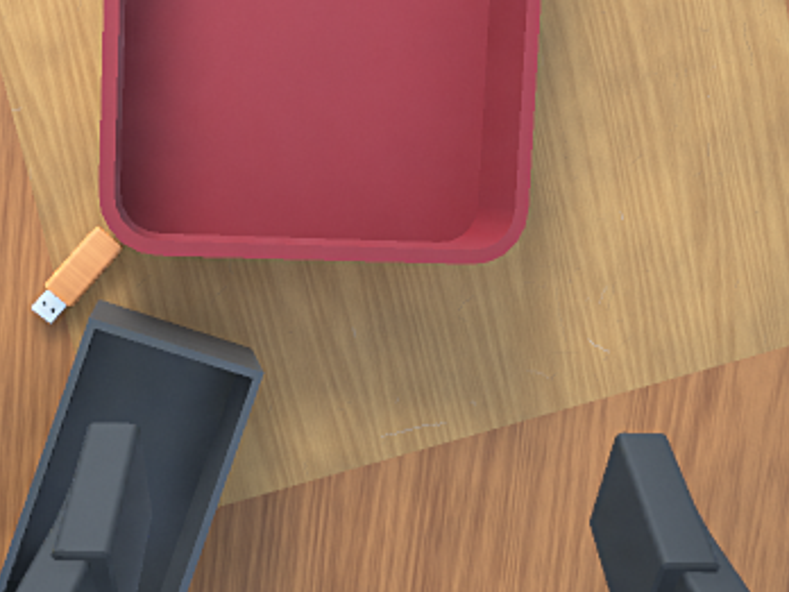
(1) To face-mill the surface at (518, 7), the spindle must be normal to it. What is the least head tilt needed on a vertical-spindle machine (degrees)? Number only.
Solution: 88
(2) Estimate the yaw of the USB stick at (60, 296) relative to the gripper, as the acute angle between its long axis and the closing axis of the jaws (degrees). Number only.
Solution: 49
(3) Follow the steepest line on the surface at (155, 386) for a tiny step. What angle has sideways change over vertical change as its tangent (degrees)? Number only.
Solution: 90
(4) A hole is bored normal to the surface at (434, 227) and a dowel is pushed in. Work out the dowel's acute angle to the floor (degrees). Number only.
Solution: 90
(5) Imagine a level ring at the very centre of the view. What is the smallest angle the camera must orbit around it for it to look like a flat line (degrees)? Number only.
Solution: 74
